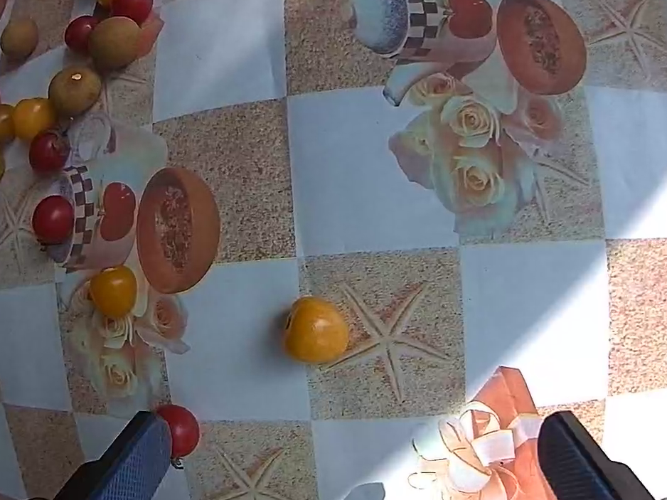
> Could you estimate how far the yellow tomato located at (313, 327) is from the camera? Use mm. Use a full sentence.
The estimated depth of the yellow tomato located at (313, 327) from the camera is 152 millimeters.
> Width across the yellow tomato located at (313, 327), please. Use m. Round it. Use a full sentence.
The yellow tomato located at (313, 327) is approximately 0.02 meters in width.
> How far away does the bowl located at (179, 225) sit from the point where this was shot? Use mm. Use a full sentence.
Along the camera's viewing axis, the bowl located at (179, 225) is 173 millimeters out.
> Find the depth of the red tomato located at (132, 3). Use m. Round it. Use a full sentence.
The distance between the lens and the red tomato located at (132, 3) is 0.15 meters.
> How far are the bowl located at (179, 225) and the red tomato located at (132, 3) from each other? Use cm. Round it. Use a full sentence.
The straight-line distance between the bowl located at (179, 225) and the red tomato located at (132, 3) is 11 centimeters.
